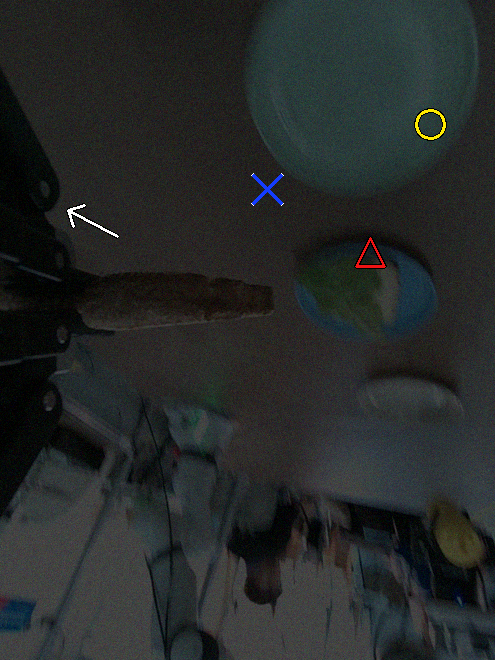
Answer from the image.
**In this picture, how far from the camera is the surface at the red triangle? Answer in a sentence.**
The camera is 20.6 inches from the surface at the red triangle.

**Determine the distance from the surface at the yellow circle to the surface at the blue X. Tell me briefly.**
About 7.7 inches.

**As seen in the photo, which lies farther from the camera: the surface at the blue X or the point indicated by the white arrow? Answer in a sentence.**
The farther one is the point indicated by the white arrow.

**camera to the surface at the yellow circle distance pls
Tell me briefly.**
About 15.2 inches from the camera.

